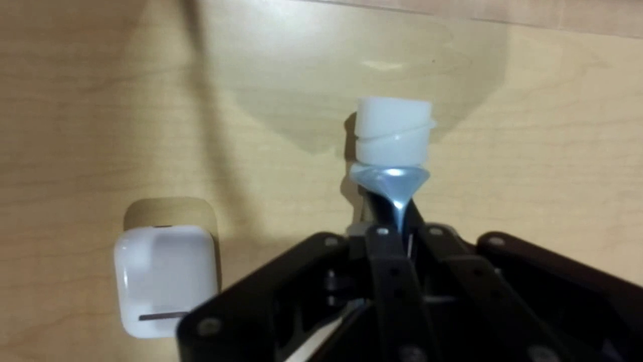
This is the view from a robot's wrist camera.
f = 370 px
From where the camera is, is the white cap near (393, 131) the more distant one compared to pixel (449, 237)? yes
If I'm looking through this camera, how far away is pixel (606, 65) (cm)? 18.9
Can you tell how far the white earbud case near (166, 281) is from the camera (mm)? 168
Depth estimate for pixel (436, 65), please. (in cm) 17.9
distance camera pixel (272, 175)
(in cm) 18.0
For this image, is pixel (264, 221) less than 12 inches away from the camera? yes
